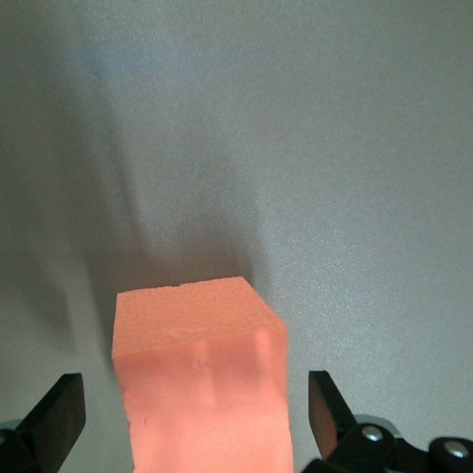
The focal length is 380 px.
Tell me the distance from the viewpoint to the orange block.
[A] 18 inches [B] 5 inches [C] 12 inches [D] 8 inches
B

